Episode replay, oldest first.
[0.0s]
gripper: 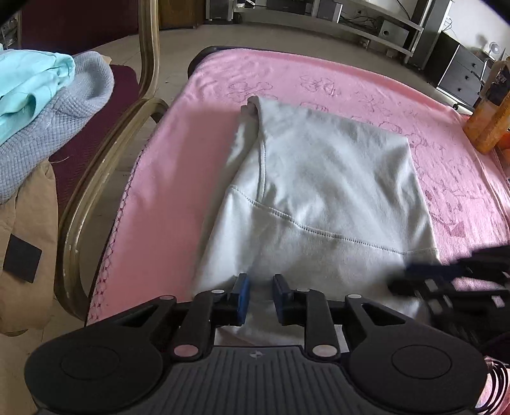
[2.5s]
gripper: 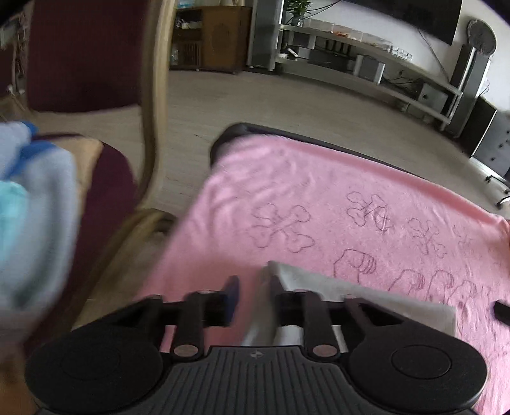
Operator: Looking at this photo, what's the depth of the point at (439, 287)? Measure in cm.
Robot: 20.1 cm
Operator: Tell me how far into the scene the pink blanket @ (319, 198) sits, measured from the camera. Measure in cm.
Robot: 26.5 cm
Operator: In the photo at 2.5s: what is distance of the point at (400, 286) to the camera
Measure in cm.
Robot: 20.0 cm
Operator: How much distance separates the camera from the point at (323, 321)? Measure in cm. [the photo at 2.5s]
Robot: 7.6 cm
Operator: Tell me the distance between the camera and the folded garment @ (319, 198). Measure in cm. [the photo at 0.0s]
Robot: 19.2 cm
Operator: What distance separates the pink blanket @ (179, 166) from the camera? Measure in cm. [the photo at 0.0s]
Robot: 20.9 cm
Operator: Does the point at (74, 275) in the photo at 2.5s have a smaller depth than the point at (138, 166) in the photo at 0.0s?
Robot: yes
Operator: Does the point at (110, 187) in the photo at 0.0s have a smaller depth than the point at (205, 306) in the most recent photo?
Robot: no
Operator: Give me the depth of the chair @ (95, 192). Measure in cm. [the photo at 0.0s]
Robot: 18.0 cm
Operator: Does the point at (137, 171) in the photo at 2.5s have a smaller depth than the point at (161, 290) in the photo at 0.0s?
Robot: no
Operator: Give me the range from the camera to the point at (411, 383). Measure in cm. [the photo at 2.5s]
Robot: 4.0 cm
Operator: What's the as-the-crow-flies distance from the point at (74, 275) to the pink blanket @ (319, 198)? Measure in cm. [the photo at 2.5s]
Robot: 25.7 cm
